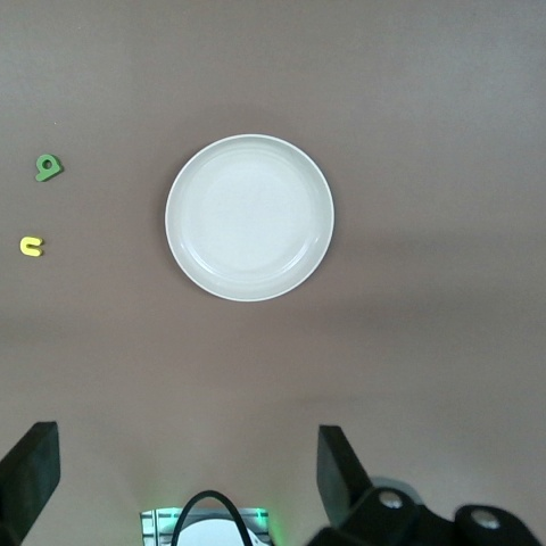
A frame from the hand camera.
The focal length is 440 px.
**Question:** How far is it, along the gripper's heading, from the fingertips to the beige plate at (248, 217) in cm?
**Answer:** ~38.1 centimeters

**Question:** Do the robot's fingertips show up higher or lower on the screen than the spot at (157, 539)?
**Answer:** higher

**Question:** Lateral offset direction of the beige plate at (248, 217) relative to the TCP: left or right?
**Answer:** right

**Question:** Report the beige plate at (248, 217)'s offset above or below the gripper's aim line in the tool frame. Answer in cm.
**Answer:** up 8.5 centimeters

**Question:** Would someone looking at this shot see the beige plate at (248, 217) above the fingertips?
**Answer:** yes

